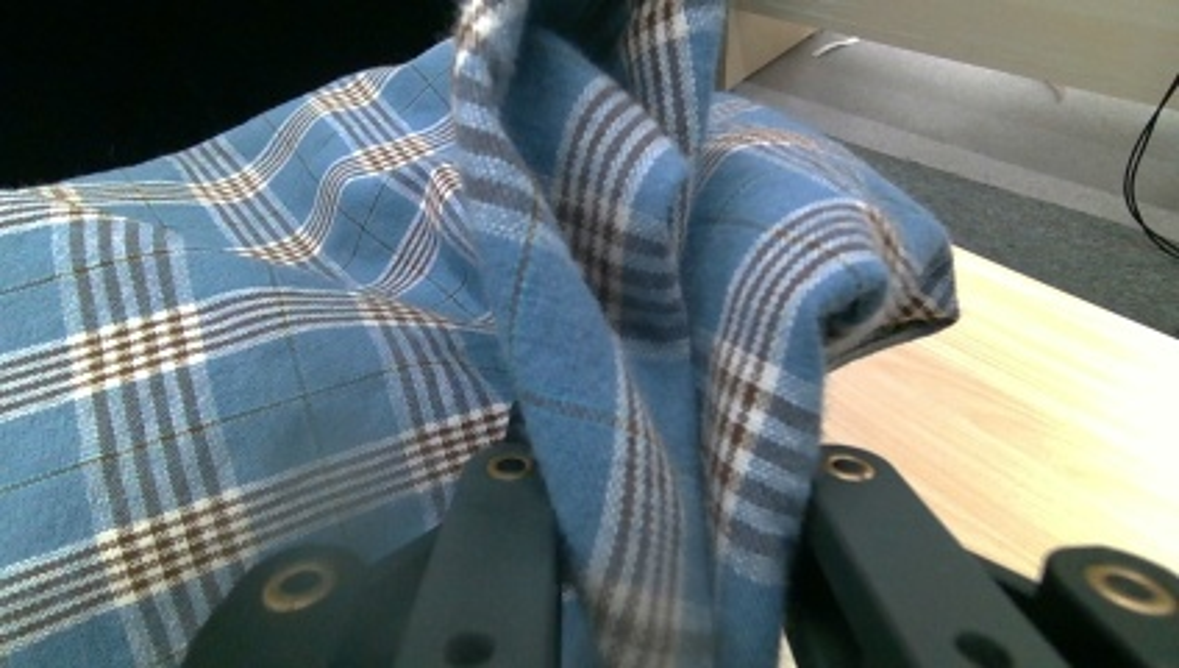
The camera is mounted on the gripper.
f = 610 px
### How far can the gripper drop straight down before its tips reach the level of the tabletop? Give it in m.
0.185

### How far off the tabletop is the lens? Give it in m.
0.273

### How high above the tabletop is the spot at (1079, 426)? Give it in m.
0.000

